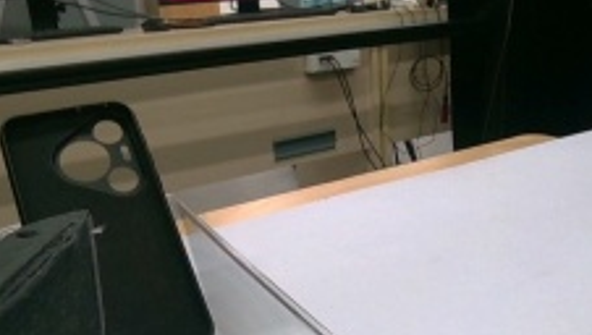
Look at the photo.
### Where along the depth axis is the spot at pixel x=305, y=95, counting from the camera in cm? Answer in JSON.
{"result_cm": 167}

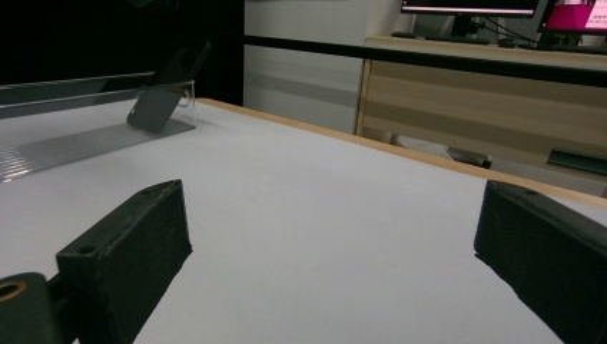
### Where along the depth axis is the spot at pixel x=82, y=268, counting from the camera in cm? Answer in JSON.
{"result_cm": 6}

